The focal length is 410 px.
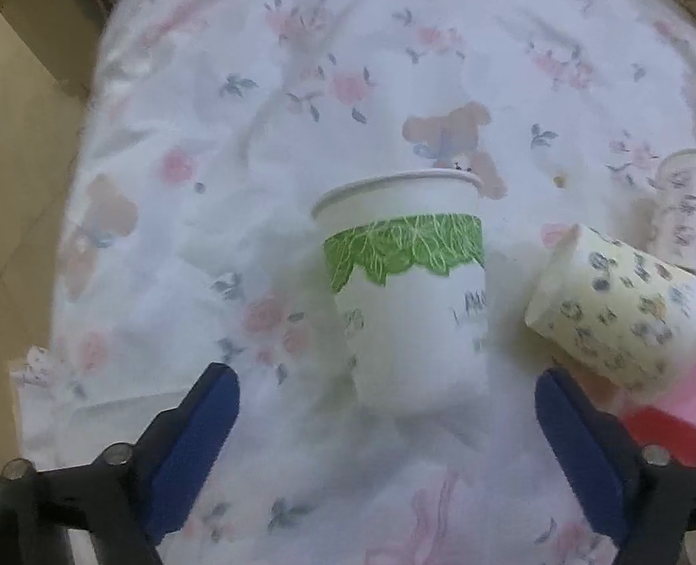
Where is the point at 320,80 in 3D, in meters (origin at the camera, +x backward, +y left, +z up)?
(-0.213, 0.018, 0.114)

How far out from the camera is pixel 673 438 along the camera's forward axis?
0.455 feet

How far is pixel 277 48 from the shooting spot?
8.58 inches

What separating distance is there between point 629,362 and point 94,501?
0.183 m

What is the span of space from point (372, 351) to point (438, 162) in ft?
0.382

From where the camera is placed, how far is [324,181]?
20.2 centimetres

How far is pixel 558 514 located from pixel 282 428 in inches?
5.84

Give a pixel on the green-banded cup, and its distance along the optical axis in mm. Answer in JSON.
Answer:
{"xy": [407, 292], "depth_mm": 134}

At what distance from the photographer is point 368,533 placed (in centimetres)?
16.5

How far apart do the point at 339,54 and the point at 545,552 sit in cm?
30.6

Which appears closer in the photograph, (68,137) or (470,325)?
(470,325)

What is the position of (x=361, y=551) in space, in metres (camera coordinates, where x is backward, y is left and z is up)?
(-0.163, -0.003, -0.127)

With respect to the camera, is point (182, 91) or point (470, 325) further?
point (182, 91)

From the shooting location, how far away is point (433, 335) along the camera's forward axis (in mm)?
134

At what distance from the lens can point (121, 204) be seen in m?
0.185

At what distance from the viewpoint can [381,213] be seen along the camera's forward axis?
13.4 cm

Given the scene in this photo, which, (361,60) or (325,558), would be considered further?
(361,60)

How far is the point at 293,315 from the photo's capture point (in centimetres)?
18.8
